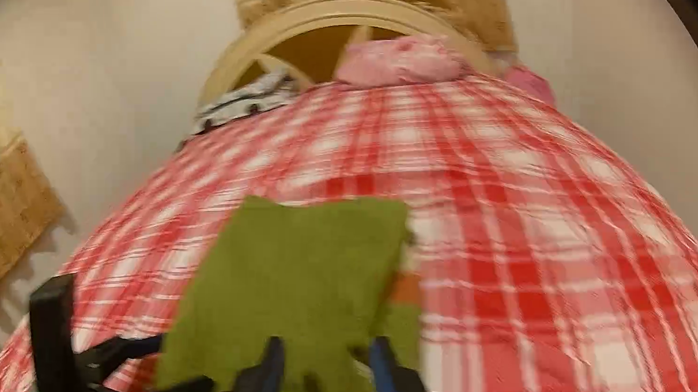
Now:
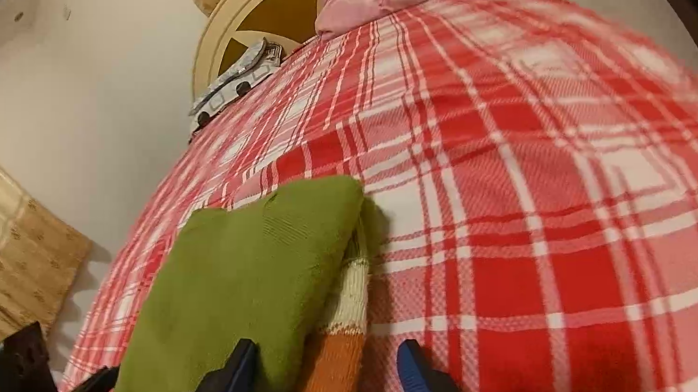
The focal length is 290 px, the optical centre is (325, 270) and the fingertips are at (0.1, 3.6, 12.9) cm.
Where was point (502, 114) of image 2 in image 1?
[489, 191]
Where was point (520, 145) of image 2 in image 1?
[497, 208]
